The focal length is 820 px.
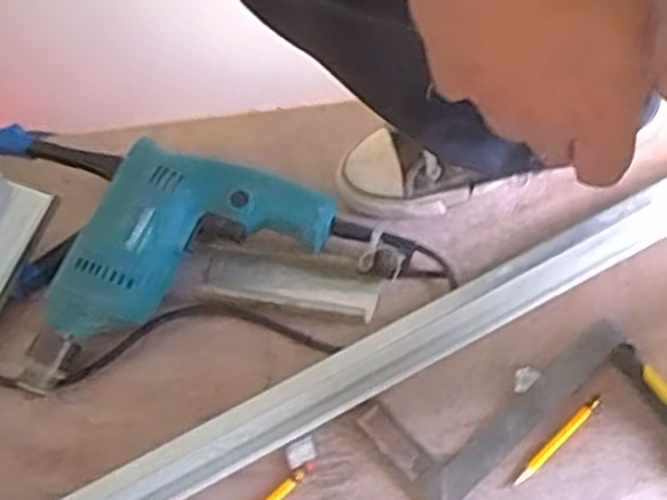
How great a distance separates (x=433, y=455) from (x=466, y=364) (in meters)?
0.077

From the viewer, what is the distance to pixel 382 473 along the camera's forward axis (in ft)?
1.962

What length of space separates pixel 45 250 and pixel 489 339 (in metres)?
0.374

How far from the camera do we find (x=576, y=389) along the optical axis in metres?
0.598

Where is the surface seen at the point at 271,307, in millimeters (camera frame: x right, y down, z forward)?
(-47, 46, 684)

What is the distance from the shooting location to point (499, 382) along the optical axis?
617 millimetres

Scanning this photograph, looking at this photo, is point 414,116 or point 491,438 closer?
point 414,116

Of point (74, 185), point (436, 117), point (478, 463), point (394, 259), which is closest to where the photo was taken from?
point (436, 117)

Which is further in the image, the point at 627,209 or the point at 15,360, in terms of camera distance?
the point at 15,360

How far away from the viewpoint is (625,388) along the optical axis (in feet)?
1.943

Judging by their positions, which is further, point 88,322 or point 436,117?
point 88,322

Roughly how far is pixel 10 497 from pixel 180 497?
0.119 metres

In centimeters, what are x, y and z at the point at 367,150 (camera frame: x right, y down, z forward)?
(3.2, -8.5, 71.5)

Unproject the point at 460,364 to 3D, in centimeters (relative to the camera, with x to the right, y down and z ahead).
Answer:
(9.9, 8.9, 63.1)

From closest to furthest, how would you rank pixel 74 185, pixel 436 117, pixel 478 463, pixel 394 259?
pixel 436 117
pixel 478 463
pixel 394 259
pixel 74 185

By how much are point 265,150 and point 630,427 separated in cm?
39.9

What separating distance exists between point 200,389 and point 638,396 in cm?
33.6

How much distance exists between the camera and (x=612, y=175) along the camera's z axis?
12.64 inches

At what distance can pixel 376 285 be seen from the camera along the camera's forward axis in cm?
67.8

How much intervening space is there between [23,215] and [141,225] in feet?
0.401

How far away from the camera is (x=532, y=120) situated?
0.953ft

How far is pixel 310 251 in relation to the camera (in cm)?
70.4

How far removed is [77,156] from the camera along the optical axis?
31.39 inches
